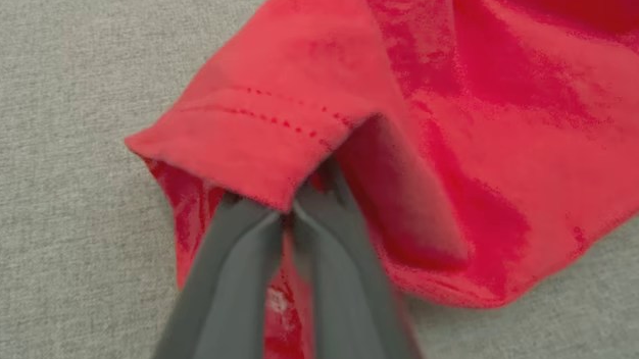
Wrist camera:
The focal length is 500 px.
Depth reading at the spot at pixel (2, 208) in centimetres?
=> 17.1
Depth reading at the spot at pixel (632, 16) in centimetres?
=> 19.3
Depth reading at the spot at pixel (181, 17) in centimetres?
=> 22.6
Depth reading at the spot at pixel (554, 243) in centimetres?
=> 16.6
